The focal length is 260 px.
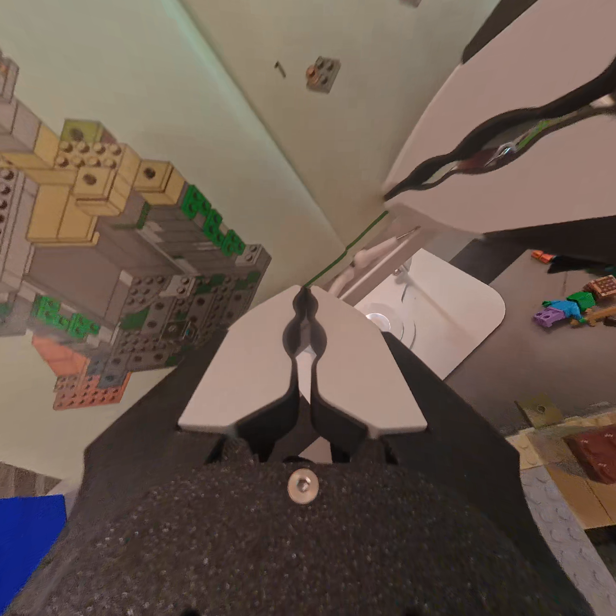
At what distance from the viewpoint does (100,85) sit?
7.7 centimetres

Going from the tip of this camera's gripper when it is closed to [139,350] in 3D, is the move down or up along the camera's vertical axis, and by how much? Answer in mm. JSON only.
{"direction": "down", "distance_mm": 29}

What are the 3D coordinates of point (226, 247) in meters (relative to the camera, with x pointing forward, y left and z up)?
(0.110, 0.034, 0.026)

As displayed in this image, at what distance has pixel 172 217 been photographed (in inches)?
3.89

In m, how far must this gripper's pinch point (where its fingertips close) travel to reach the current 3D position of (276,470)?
0.102

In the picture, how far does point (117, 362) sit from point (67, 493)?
1.529 ft

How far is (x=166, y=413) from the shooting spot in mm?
66

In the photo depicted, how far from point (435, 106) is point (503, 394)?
0.246m

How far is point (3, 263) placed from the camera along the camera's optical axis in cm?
9.0

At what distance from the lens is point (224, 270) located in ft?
0.373

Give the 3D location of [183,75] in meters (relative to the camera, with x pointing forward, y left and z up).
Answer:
(0.084, 0.040, 0.075)

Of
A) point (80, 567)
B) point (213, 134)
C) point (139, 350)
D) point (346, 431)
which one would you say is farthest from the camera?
point (139, 350)

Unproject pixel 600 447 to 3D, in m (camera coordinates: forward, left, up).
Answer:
(0.096, -0.108, -0.052)

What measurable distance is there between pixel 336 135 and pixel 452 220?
61 mm

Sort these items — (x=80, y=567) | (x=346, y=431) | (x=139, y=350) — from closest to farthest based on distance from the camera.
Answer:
(x=80, y=567), (x=346, y=431), (x=139, y=350)

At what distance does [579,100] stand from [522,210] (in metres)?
0.029

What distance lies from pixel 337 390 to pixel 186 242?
82 mm

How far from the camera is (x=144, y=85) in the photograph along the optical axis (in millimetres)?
81

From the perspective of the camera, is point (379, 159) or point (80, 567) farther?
point (379, 159)

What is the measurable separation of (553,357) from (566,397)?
0.034 m

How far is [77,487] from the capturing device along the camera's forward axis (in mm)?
388

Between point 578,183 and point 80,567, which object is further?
point 578,183

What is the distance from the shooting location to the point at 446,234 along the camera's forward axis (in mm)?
315

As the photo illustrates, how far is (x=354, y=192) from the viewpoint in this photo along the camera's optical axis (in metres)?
0.126

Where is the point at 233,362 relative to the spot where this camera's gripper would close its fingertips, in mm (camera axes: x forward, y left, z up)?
(-63, 22, -26)

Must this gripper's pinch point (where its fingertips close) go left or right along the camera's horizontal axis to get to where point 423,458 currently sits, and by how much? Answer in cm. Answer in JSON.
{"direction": "right", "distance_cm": 2.7}
